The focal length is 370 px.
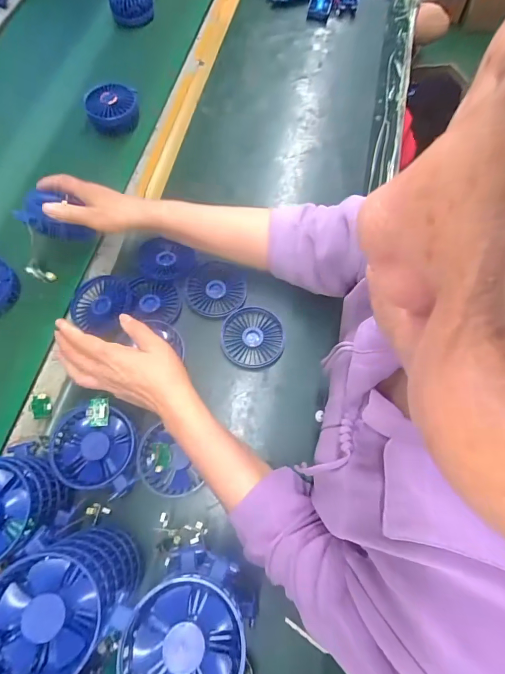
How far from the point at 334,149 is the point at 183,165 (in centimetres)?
26.1

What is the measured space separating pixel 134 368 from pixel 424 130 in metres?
1.342

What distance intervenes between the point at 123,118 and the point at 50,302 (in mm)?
327

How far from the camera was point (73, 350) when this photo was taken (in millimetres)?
394

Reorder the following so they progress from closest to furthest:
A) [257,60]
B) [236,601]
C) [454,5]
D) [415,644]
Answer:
1. [415,644]
2. [236,601]
3. [257,60]
4. [454,5]

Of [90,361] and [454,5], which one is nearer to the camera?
[90,361]

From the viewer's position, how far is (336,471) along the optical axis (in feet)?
0.974

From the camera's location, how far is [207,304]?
525mm

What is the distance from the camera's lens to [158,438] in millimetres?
460

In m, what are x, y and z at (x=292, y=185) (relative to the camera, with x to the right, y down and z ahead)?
(0.067, -0.252, 0.612)

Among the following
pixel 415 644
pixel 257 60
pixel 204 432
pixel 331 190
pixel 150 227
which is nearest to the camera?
pixel 415 644

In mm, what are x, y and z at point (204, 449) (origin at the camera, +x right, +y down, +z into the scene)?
(-49, 116, 379)

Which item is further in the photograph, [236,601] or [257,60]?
[257,60]

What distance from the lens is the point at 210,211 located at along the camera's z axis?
47.7cm

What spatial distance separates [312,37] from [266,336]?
65.1 centimetres

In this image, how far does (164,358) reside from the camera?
388 millimetres

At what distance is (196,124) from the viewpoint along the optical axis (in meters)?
0.631

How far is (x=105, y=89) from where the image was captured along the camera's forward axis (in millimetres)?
627

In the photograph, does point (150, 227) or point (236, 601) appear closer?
point (236, 601)

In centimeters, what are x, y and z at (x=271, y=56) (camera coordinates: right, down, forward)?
(3.7, -54.5, 71.8)

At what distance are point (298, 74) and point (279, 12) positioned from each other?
0.170 meters

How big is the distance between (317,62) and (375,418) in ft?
2.525

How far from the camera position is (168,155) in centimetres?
61.0
